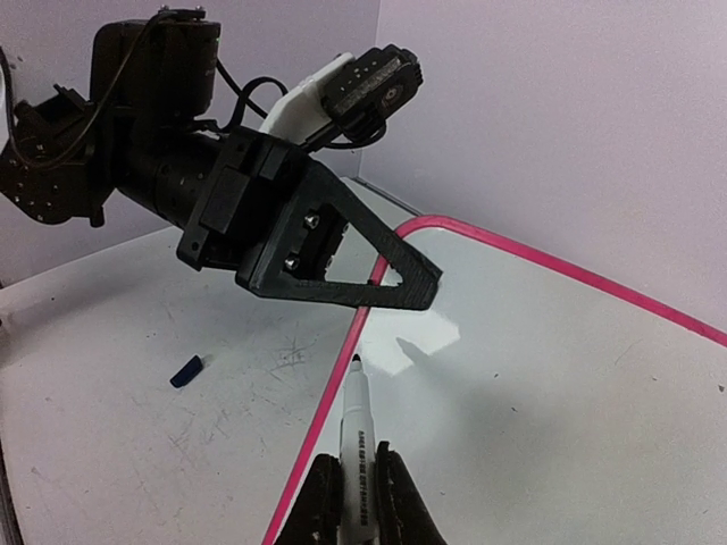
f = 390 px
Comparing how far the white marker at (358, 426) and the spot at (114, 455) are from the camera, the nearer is the white marker at (358, 426).
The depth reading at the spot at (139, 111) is 7in.
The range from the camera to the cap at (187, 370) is 15in.
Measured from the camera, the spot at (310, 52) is 25in away.
